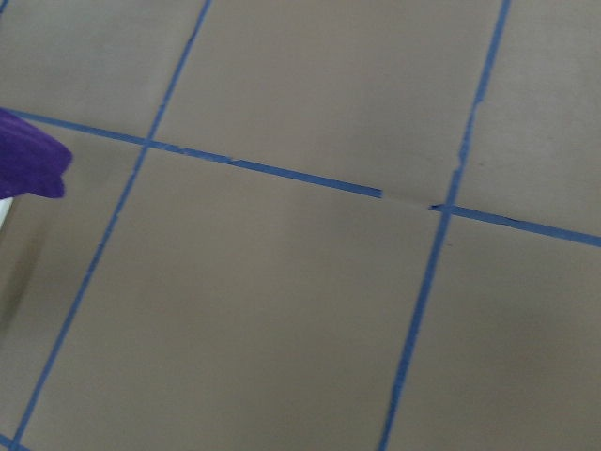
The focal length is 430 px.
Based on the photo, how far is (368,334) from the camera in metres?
0.443

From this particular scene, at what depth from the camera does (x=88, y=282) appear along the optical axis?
0.540 metres

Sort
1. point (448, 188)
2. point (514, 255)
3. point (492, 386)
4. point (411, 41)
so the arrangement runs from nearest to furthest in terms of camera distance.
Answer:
1. point (492, 386)
2. point (514, 255)
3. point (448, 188)
4. point (411, 41)

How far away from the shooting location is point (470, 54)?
507mm

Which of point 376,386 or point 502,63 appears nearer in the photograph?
point 376,386

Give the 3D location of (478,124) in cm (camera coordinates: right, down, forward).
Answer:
(19.6, -11.0, 48.0)

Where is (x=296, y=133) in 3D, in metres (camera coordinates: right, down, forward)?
(-0.007, -0.110, 0.531)

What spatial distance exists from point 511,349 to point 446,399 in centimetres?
7.7

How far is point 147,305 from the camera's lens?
1.677 feet

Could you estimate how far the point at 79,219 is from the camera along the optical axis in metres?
0.572

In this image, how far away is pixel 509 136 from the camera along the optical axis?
1.535 feet

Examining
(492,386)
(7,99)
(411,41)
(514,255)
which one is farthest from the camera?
(7,99)

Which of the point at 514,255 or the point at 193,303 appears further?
the point at 193,303

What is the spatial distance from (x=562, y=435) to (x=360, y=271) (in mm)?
232

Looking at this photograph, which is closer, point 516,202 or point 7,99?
point 516,202

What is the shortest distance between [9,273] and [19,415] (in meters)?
0.180

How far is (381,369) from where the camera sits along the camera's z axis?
431 millimetres

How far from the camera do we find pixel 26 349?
1.748ft

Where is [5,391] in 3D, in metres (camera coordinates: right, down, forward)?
(-0.359, 0.203, 0.523)

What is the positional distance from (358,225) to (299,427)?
21.6 cm

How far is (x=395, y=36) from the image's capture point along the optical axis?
1.766 ft

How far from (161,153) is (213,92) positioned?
0.106 m

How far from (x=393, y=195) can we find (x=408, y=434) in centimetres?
24.0
